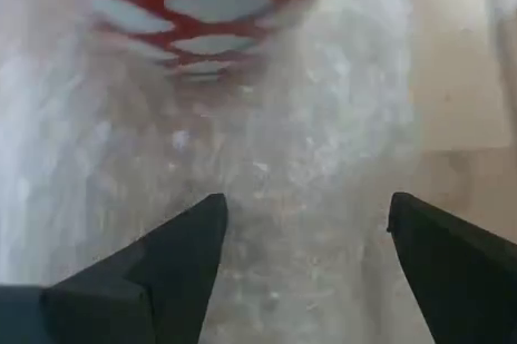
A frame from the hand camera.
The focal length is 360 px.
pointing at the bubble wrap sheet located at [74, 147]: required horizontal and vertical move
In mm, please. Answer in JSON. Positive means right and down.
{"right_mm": -69, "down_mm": -17}
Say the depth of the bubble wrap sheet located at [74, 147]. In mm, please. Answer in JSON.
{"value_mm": 107}
